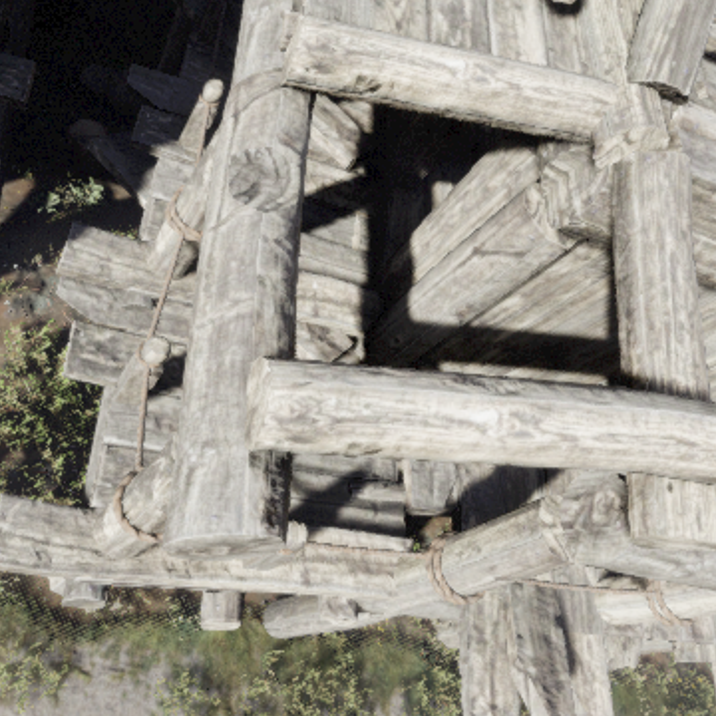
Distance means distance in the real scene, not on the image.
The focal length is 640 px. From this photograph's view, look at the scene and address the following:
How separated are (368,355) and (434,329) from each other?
2.70 ft

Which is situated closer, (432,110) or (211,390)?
(211,390)

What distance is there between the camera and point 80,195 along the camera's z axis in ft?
26.4

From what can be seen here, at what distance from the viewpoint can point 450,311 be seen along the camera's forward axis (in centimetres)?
539

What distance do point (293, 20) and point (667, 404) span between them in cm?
312

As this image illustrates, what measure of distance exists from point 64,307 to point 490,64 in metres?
5.85

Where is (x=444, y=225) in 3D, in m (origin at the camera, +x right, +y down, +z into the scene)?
(0.76, -1.18, 5.71)

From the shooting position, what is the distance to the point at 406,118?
23.3 ft

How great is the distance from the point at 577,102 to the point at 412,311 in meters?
2.15

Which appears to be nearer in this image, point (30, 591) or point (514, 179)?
point (514, 179)

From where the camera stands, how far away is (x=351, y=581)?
16.7 feet

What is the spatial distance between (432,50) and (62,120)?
6.60m

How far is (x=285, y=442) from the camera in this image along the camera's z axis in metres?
2.80

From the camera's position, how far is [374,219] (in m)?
7.07

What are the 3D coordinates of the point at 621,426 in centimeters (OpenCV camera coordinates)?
(121, 32, 301)

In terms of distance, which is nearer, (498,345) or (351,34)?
(351,34)

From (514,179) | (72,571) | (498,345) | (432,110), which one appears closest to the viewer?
(432,110)

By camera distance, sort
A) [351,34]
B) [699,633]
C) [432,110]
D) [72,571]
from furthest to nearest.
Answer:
[699,633], [72,571], [432,110], [351,34]

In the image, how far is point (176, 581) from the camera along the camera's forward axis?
4.68m

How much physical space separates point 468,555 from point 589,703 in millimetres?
2509

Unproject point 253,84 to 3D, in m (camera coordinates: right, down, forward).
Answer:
(-0.67, -1.74, 4.02)

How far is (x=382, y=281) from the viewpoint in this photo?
21.1ft

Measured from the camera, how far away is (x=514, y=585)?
19.3ft
